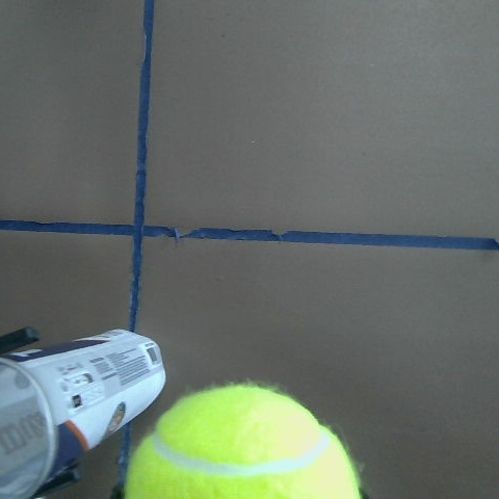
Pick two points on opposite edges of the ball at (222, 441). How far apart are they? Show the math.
Real size: about 6.2 cm
Opposite edges: (142, 441), (339, 441)
Size in the image = 339 - 142 = 197 px
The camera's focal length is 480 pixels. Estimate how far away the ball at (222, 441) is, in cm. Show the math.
Depth = focal length * real size / size in the image = 480 * 6.2 / 197 = 15.1 cm
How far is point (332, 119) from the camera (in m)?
0.43
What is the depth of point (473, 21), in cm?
40.8
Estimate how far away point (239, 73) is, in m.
0.45
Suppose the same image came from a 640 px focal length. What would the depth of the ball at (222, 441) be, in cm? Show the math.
Depth = focal length * real size / size in the image = 640 * 6.2 / 197 = 20.1 cm
